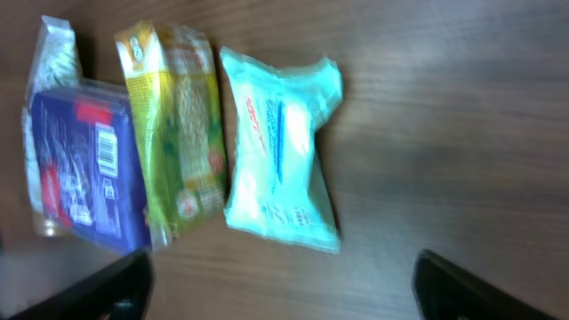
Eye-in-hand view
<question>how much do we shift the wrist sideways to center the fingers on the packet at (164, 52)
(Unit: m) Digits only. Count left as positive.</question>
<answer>+0.073</answer>
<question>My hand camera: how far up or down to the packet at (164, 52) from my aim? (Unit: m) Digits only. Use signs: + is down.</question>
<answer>-0.057</answer>
